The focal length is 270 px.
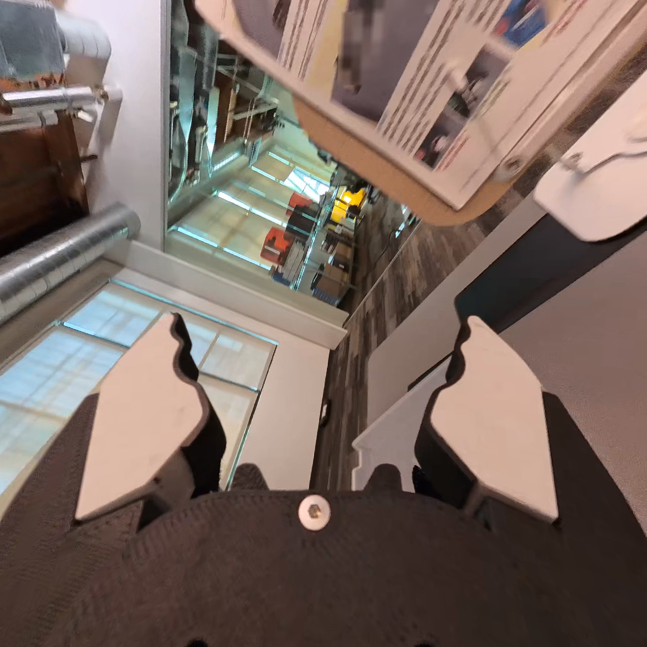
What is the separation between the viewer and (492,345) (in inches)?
3.83

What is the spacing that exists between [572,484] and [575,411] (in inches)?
9.67

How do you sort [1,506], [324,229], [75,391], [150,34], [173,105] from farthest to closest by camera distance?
[324,229]
[173,105]
[75,391]
[150,34]
[1,506]

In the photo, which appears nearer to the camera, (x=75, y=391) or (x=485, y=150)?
(x=485, y=150)

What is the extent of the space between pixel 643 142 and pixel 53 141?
3.862 meters

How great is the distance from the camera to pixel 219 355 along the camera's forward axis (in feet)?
10.163

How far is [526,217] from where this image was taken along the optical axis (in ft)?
1.227

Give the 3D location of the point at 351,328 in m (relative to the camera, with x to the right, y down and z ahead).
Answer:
(0.347, 0.065, 3.386)

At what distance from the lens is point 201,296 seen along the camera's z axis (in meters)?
3.371

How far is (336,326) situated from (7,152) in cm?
337.5

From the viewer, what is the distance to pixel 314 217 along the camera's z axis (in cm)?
475.9

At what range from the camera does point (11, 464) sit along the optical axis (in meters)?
1.914

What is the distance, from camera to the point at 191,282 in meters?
3.243

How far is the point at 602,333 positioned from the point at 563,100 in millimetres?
189

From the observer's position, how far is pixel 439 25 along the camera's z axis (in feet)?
0.684

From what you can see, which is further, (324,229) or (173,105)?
(324,229)

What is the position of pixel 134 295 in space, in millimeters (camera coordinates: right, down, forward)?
(-2178, -325, 3131)
